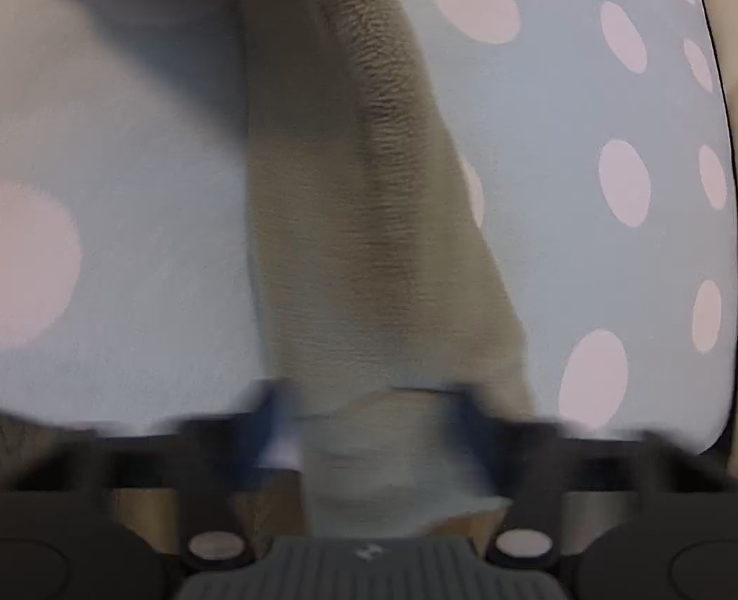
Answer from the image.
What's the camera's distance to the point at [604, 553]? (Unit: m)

0.054 m

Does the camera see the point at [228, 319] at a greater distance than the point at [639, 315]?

no

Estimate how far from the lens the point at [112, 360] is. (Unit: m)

0.174 m

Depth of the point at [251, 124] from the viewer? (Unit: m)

0.198 m

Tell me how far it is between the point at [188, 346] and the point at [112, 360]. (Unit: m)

0.030 m

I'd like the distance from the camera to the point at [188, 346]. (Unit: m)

0.189 m

